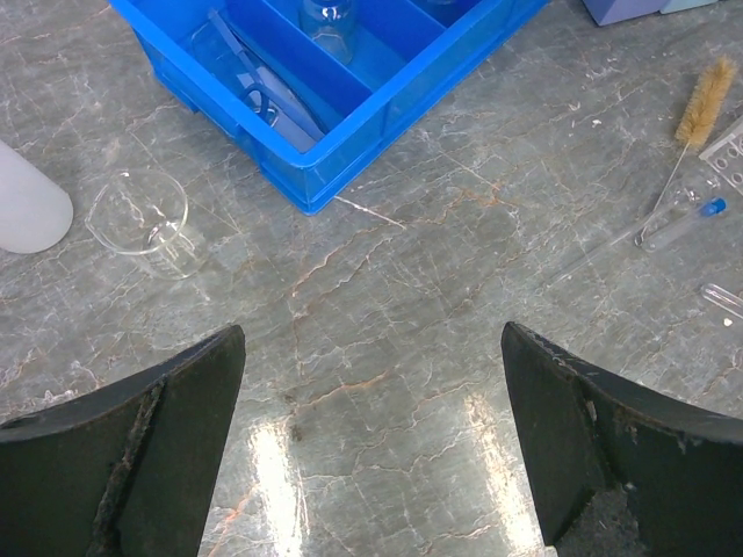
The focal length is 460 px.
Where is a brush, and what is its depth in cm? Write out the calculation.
Position in the image: (705, 103)
Edges: (677, 129), (706, 141)
Size in pixels = sqrt((706 - 677)**2 + (141 - 129)**2) = 31 px
True size ~ 2.6 cm
Depth = focal length * true size / size in pixels = 460 * 2.6 / 31 = 38.6 cm
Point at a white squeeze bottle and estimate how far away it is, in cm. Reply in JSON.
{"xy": [35, 205], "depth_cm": 30.3}
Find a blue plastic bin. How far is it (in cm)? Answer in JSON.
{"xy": [360, 113], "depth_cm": 29.4}
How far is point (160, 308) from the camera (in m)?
0.331
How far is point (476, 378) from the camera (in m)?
0.337
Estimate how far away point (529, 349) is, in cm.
12.3
